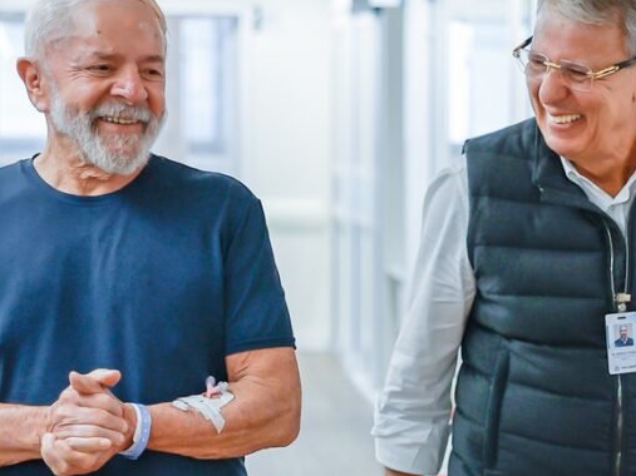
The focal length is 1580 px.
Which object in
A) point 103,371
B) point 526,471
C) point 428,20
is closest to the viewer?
point 103,371

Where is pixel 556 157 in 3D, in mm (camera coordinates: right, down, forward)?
(358, -121, 2392)

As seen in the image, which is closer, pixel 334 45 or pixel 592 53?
pixel 592 53

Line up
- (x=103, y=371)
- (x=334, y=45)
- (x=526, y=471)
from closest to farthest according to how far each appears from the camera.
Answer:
(x=103, y=371), (x=526, y=471), (x=334, y=45)

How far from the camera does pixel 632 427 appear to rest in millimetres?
2335

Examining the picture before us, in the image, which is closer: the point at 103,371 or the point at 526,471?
the point at 103,371

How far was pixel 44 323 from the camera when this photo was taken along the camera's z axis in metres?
2.14

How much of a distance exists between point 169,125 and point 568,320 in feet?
33.1

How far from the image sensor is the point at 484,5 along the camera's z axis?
7.05 m

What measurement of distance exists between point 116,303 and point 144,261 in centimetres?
7

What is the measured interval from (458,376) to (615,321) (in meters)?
0.32

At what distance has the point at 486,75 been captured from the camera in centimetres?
705

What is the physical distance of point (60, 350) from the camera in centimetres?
214

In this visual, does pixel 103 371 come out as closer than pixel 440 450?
Yes

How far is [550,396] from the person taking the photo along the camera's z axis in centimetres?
234

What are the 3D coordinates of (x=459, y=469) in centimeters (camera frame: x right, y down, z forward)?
(22, 36, 249)

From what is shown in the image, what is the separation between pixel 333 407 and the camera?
9.70 metres

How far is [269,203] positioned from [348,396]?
2.67 m

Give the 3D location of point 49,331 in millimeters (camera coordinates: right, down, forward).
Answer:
(-364, 127, 2141)

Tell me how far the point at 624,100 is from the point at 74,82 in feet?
2.62

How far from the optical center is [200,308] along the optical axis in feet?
7.11

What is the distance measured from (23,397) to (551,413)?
77 cm

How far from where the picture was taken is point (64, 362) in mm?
2135
